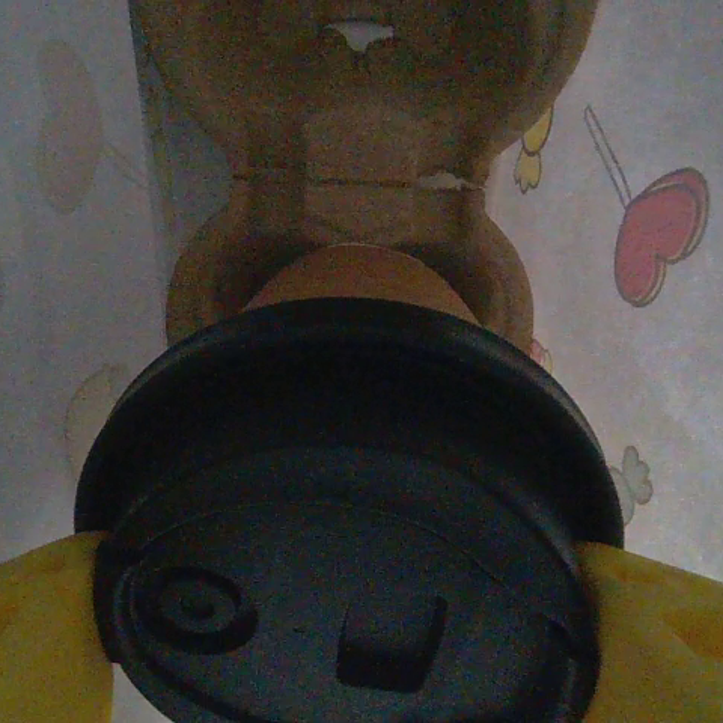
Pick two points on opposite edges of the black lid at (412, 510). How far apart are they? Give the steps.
Actual size: about 8.1 cm
Edge pixels: (77, 510), (618, 510)
Size in pixels = 618 - 77 = 541 px
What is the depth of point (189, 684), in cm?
8.6
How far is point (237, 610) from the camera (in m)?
0.08
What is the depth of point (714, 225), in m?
0.11
